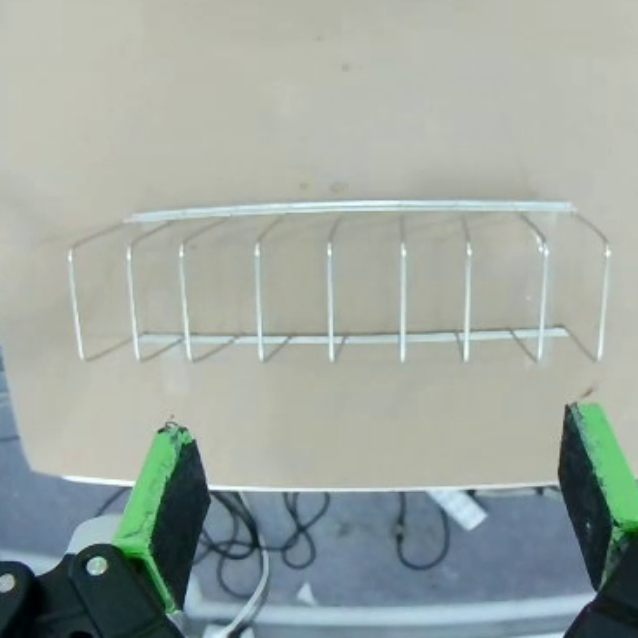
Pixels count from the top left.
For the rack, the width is 4 in.
